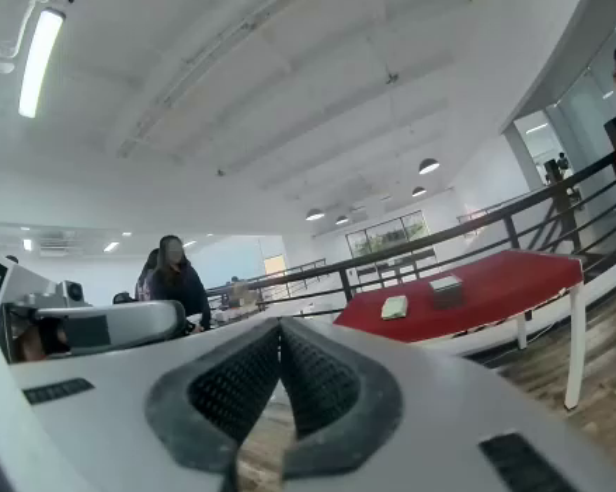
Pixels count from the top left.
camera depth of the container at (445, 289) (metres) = 0.84
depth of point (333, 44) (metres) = 2.17
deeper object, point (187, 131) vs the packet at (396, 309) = point (187, 131)
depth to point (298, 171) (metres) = 5.58
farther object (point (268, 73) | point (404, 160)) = point (404, 160)
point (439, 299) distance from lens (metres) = 0.85
